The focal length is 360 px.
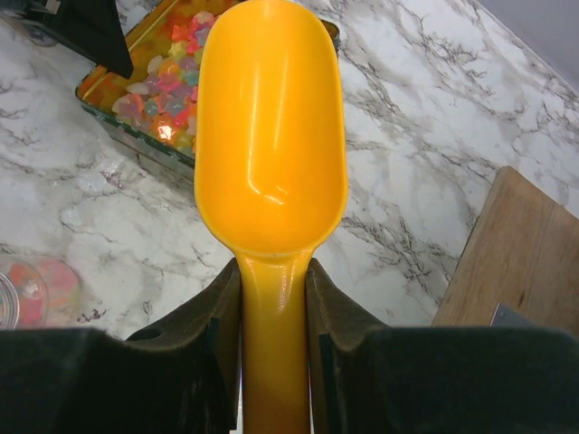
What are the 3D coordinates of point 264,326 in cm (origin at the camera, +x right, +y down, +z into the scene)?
(-0.9, 3.6, 11.9)

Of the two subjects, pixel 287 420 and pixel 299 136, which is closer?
pixel 287 420

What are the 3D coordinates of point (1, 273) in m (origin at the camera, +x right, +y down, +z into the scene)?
(-0.264, 0.049, 0.318)

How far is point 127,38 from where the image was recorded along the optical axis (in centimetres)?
31.2

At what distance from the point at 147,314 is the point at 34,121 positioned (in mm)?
217

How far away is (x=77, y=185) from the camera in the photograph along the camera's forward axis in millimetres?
344

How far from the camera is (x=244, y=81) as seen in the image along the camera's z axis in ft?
0.491

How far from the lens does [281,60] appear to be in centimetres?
15.3

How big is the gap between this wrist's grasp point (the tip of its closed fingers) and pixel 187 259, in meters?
0.238

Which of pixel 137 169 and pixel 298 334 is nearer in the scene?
pixel 298 334

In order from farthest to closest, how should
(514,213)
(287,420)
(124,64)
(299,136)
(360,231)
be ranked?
(514,213) → (360,231) → (124,64) → (299,136) → (287,420)

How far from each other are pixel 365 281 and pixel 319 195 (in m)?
0.298

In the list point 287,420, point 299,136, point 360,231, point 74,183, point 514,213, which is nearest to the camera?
point 287,420

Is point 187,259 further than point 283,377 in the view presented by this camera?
Yes

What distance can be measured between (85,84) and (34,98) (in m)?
0.092

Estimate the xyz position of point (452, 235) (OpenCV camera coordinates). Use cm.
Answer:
(20.5, 2.0, 45.2)

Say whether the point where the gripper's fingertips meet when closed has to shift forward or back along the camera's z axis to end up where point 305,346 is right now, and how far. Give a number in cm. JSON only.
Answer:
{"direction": "back", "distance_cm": 2.8}

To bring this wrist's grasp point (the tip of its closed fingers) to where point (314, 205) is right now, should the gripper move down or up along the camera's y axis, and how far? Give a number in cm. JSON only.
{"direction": "up", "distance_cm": 2.5}

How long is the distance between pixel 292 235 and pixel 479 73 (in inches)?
19.77

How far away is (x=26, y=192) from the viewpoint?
33.2 cm

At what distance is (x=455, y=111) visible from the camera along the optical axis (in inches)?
18.77

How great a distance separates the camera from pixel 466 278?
1.423 feet

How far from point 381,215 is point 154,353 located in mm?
403

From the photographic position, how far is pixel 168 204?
36.4 centimetres

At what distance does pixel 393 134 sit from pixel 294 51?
323mm

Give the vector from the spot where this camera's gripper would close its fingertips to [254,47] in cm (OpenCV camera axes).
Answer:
(-1.0, -9.4, 0.3)

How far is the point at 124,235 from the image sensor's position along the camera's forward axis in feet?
1.148
